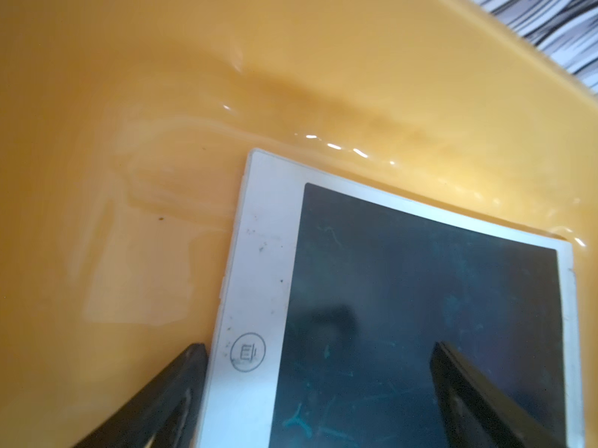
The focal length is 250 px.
Required end-effector translation to the white-framed tablet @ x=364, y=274? (in centimetres) Right 2.0 cm / up 1.0 cm / forward 3.5 cm.
